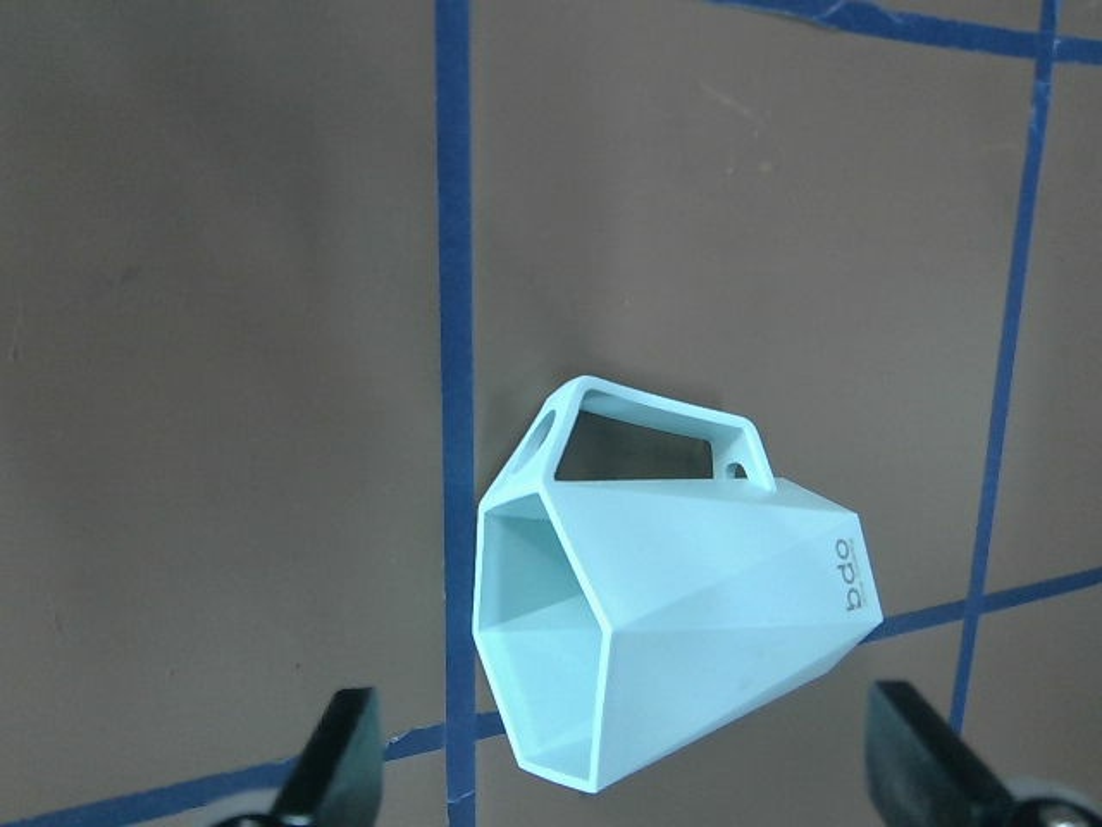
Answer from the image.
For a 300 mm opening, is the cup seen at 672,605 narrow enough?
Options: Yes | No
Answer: Yes
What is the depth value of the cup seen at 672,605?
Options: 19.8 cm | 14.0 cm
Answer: 19.8 cm
